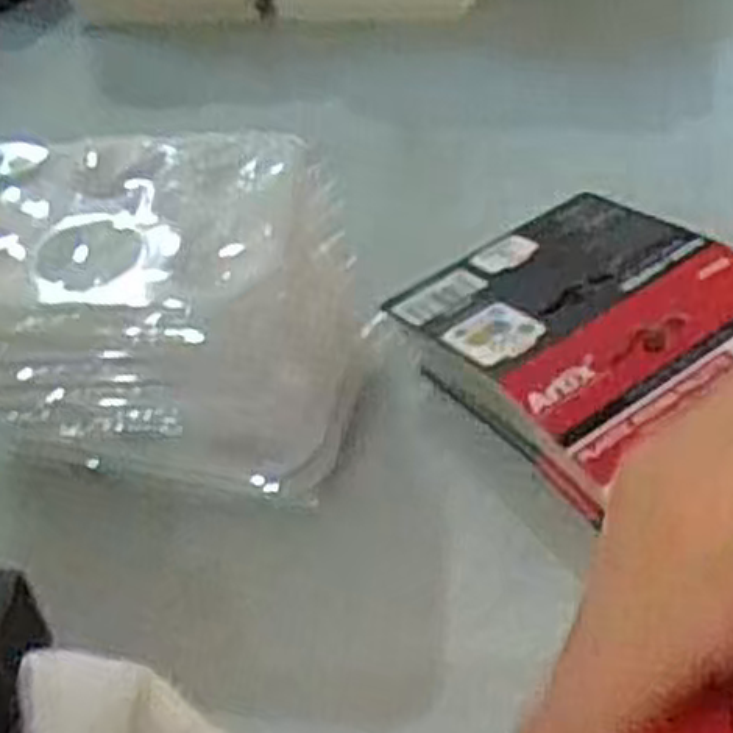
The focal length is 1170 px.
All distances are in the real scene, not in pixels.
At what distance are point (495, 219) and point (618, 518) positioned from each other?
32.6 centimetres

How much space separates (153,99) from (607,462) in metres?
0.330

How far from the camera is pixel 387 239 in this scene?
0.501 meters

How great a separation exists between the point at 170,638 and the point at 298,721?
4.7 cm

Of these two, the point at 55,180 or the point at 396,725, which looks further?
the point at 55,180

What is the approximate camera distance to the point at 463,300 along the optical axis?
408 millimetres

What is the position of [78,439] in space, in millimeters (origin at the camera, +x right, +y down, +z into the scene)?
(-94, 24, 384)

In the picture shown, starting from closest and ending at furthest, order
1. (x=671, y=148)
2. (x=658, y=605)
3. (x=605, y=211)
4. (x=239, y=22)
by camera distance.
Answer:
(x=658, y=605) → (x=605, y=211) → (x=671, y=148) → (x=239, y=22)

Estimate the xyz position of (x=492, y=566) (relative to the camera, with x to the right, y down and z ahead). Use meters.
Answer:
(0.039, 0.062, 0.372)

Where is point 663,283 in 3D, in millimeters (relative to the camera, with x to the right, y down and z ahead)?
(98, -28, 391)

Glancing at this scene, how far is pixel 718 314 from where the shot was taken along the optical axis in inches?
15.12

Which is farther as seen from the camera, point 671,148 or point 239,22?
point 239,22

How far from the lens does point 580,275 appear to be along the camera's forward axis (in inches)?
15.93

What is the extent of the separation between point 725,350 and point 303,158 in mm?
149

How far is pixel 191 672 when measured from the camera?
350mm

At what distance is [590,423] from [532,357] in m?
0.032

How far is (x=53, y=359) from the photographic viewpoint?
0.375 m

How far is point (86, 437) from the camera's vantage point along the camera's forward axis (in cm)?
38.5

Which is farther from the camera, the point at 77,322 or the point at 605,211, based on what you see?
the point at 605,211

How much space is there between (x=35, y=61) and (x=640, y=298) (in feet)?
1.229

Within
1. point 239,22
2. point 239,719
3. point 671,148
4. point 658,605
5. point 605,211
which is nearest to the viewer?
point 658,605

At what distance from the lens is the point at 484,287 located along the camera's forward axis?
0.410m

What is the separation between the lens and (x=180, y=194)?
374 mm
